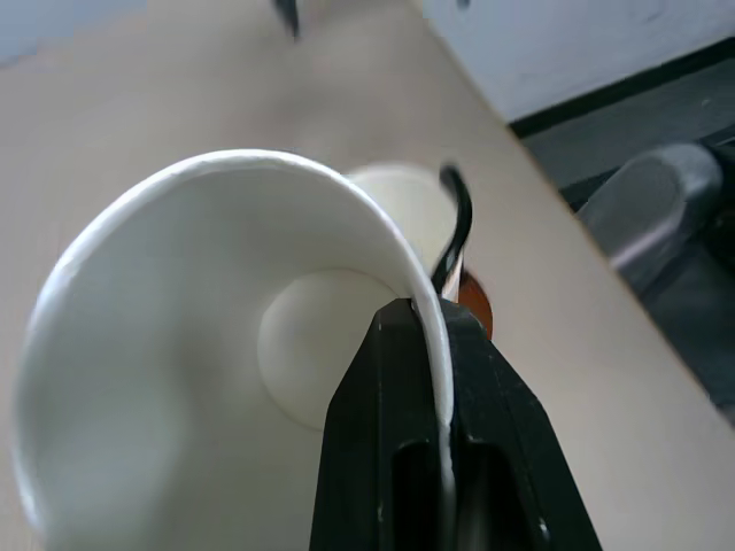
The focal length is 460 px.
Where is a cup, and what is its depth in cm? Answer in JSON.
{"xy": [126, 370], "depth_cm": 8.6}
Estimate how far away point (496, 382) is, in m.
0.064
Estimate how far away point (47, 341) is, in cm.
6.9
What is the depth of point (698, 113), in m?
0.978
